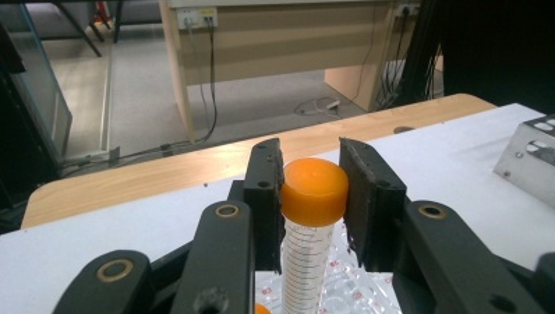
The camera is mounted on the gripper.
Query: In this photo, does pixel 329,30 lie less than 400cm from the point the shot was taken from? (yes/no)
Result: yes
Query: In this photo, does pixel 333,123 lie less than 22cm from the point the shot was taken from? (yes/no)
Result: no
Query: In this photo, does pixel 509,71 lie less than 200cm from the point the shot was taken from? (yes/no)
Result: yes
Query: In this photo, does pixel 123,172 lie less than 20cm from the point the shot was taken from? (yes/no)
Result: no
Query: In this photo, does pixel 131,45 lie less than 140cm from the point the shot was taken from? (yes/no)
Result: no
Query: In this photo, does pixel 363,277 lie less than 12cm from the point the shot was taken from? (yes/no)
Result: no
